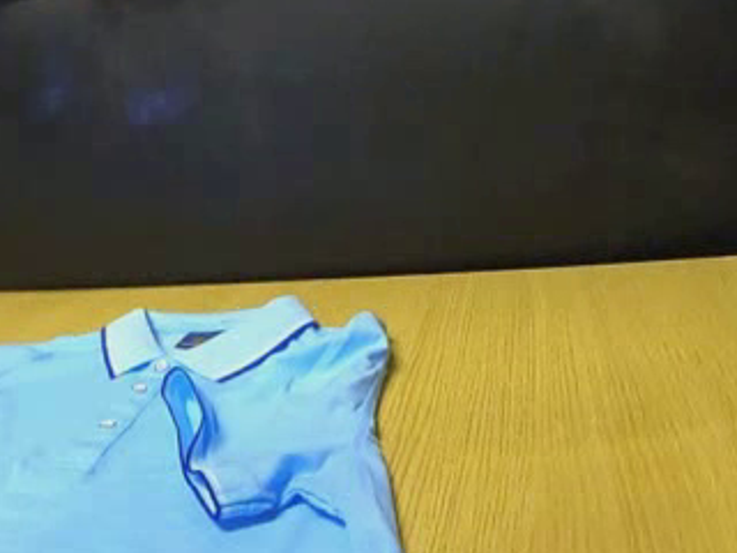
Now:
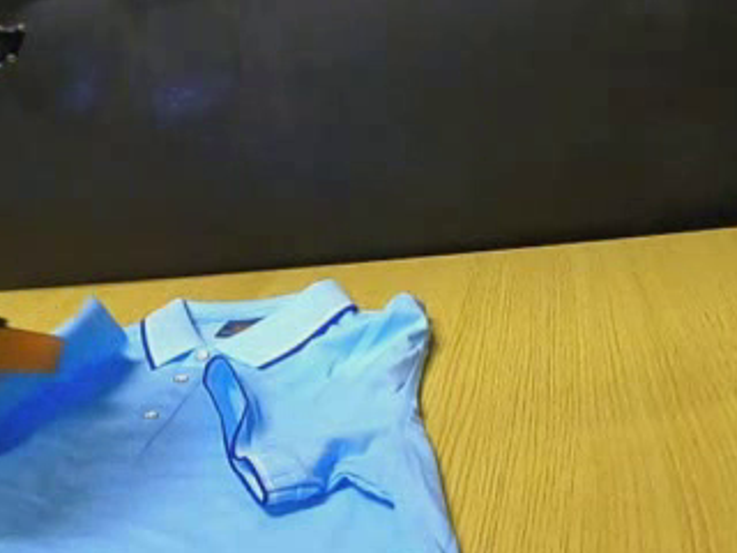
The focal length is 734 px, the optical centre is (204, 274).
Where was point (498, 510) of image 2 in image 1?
[449, 532]
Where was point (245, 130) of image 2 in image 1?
[213, 142]
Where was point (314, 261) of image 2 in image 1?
[277, 276]
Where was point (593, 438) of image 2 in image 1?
[545, 462]
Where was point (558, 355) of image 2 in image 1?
[514, 379]
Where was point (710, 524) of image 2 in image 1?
[660, 550]
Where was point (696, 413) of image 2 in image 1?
[650, 440]
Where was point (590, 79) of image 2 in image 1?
[560, 105]
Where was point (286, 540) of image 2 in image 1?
out of view
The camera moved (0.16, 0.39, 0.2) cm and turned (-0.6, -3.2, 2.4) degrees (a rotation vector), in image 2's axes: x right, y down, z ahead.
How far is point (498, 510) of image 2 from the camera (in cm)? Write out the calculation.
Same point in image 1: (449, 532)
Lens distortion: too large to triangulate
Depth ≈ 28.1 cm
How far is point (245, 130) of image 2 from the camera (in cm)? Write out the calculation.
Same point in image 1: (213, 142)
Lens distortion: too large to triangulate
Depth ≈ 67.2 cm
